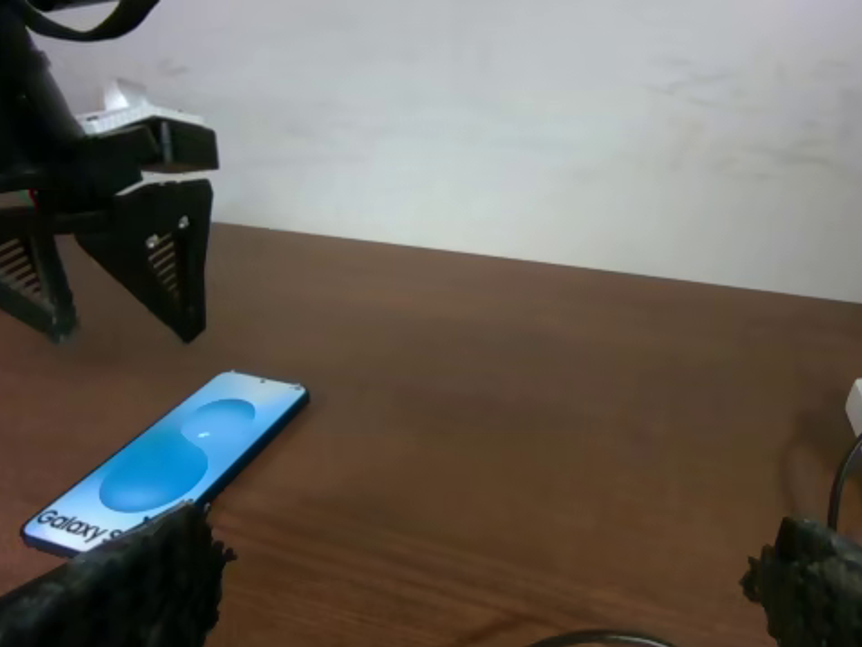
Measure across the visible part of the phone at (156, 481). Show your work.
Real span ≈ 15.5 cm
Edges: (61, 554), (284, 384)
Apparent span = sqrt((284 - 61)^2 + (554 - 384)^2) = 280 px
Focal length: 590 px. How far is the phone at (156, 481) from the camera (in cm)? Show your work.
Depth = focal length * real span / apparent span = 590 * 15.5 / 280 = 32.7 cm
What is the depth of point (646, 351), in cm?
48.1
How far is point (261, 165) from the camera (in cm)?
66.9
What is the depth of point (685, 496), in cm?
33.9
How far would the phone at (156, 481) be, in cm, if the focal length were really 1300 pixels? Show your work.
Depth = focal length * real span / apparent span = 1300 * 15.5 / 280 = 72.0 cm
